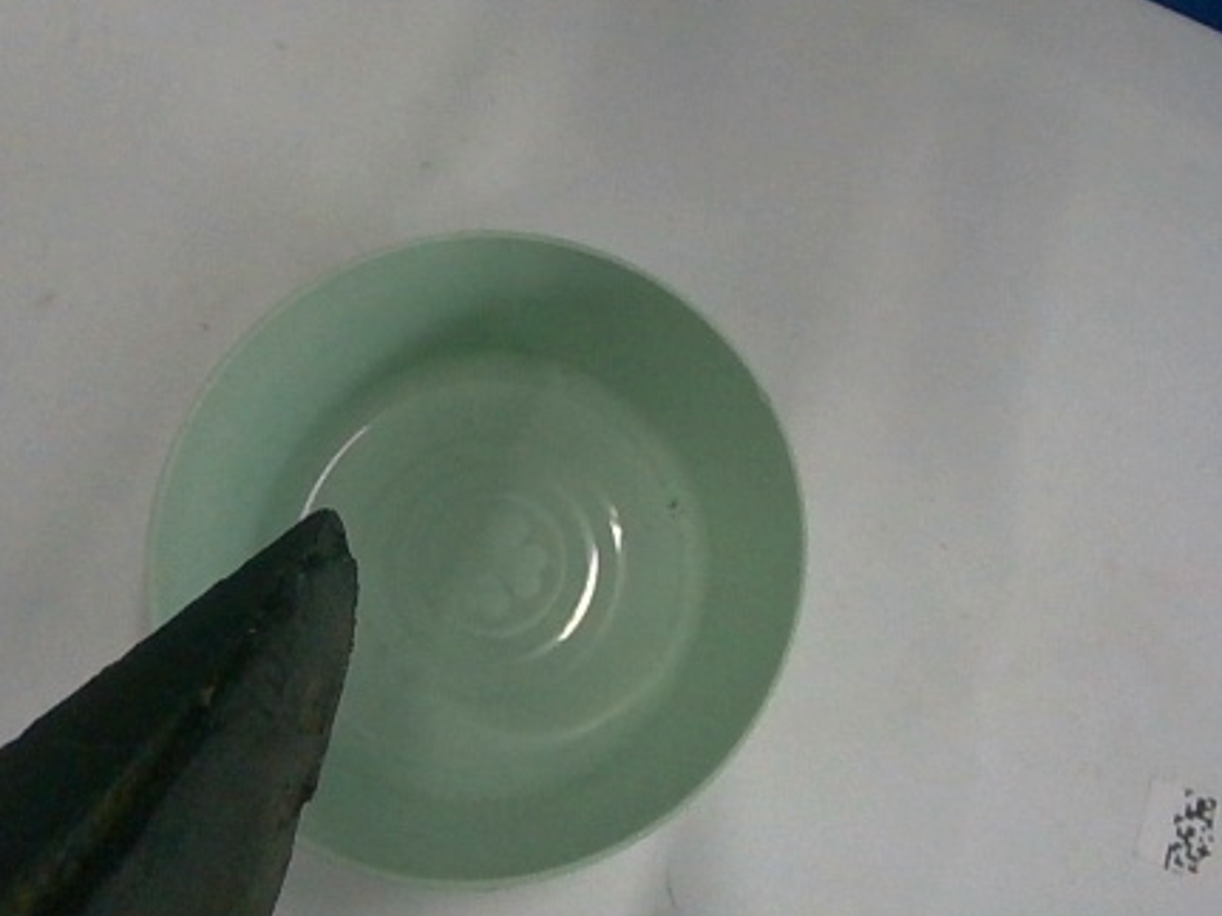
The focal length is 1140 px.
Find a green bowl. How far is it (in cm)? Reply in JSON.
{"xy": [542, 446], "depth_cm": 25.8}
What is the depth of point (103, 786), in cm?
6.8
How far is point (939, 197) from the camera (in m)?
0.310
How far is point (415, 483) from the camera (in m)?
0.249
